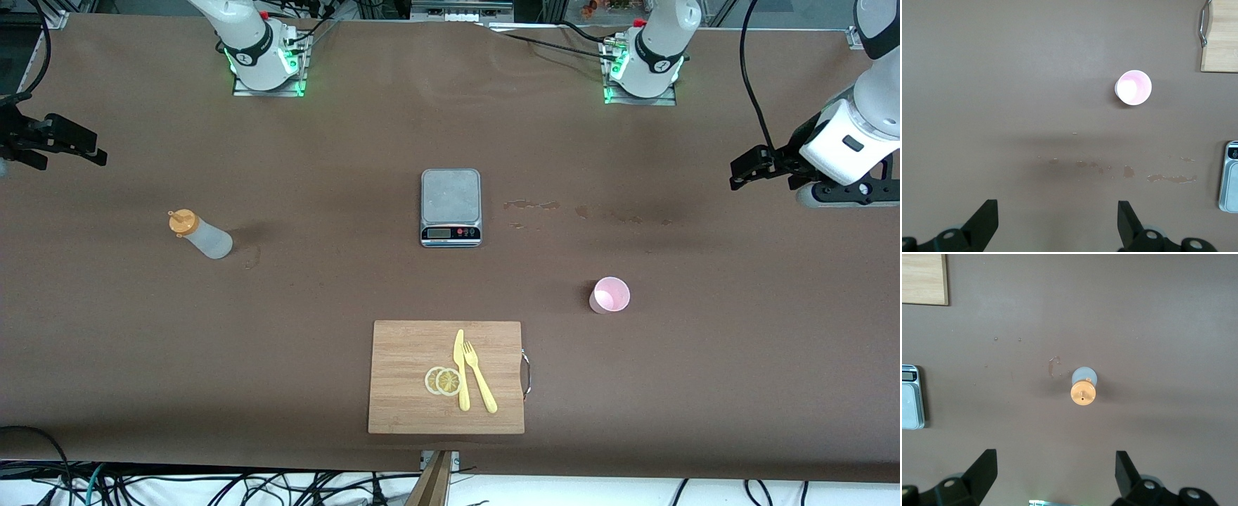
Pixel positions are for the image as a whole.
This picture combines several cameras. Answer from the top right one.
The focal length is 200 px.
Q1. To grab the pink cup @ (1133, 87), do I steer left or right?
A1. Right.

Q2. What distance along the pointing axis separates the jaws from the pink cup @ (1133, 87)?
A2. 14.2 inches.

